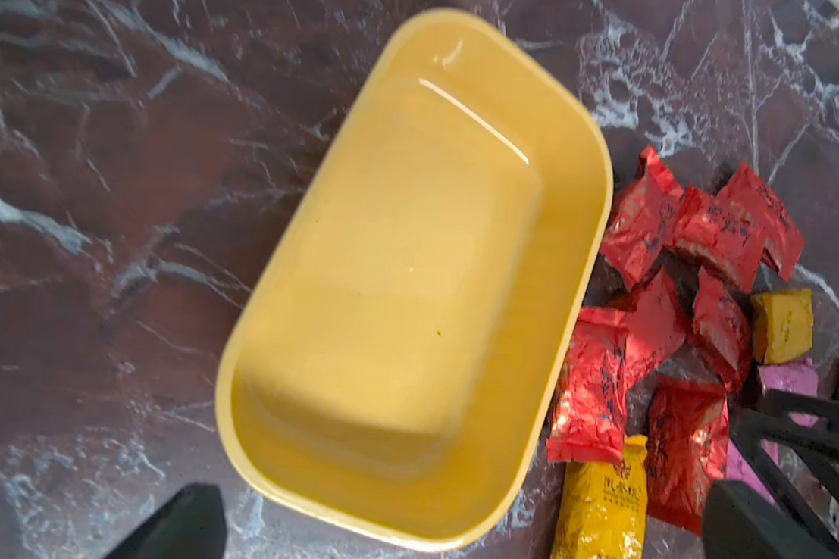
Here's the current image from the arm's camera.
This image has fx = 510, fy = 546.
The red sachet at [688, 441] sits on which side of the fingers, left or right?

Right

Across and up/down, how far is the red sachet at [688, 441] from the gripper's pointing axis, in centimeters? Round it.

Right by 17 cm, down by 22 cm

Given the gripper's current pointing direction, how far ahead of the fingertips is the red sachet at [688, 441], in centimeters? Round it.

Approximately 20 cm

